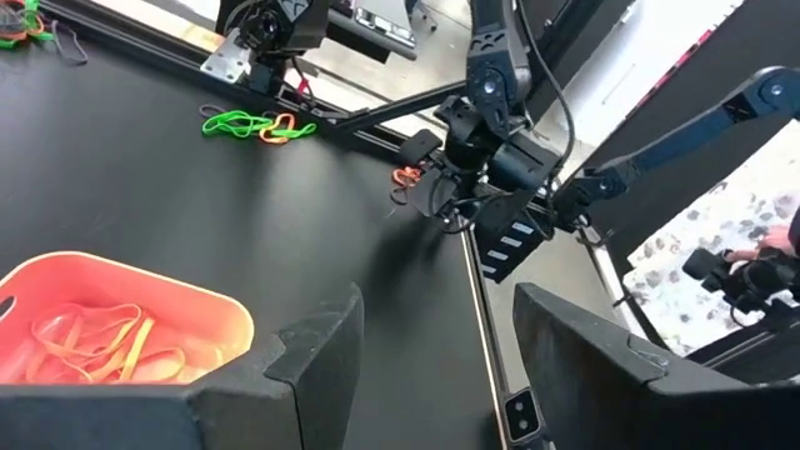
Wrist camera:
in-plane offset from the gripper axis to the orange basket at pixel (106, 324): 23.7 cm to the left, 11.8 cm down
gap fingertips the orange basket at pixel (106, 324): 31.3 cm
